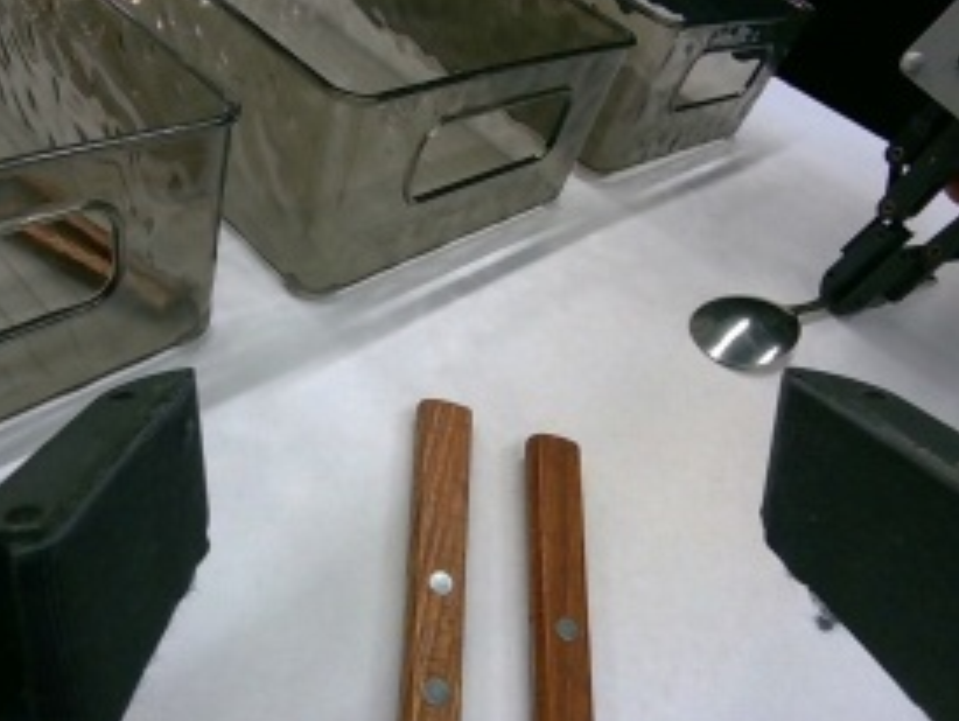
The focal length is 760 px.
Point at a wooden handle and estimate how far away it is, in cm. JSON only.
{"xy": [554, 453], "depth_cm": 22.3}
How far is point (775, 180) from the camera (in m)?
0.424
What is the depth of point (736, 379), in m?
0.289
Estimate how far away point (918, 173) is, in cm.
31.0
